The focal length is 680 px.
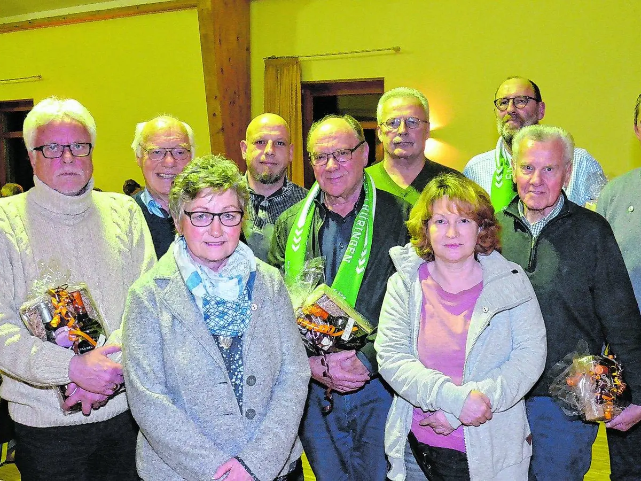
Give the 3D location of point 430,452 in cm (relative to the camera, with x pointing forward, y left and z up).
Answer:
(241, -39, -76)

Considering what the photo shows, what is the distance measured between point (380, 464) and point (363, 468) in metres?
0.09

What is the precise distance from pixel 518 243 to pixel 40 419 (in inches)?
72.9

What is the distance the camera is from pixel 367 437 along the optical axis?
2858 millimetres

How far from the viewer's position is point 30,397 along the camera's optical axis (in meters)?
2.44

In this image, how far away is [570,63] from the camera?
299 inches

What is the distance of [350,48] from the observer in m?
9.16

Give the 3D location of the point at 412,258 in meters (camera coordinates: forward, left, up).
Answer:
(2.58, -0.35, -0.07)

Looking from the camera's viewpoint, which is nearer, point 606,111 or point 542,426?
point 542,426

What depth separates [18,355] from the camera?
2317 mm

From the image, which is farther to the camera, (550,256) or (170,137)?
(170,137)

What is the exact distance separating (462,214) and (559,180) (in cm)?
45

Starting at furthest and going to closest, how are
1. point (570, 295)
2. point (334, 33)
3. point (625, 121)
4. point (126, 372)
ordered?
1. point (334, 33)
2. point (625, 121)
3. point (570, 295)
4. point (126, 372)

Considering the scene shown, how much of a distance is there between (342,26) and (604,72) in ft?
11.6

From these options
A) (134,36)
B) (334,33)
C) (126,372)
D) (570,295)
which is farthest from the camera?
(134,36)

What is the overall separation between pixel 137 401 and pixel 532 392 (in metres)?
1.44

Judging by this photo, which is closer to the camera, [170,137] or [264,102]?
[170,137]

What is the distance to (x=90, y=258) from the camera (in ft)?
8.34

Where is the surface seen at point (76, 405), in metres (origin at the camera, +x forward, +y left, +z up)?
(2.41, 0.84, -0.57)

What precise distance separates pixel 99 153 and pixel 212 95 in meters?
3.10

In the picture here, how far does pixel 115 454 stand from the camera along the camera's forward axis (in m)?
2.56

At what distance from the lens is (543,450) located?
100 inches

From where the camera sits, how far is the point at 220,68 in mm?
9290
